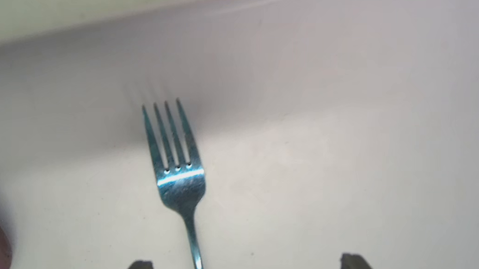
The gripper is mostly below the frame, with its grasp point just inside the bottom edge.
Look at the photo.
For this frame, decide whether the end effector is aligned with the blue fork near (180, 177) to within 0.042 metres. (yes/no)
yes
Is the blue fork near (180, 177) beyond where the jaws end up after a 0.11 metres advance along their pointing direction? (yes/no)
no
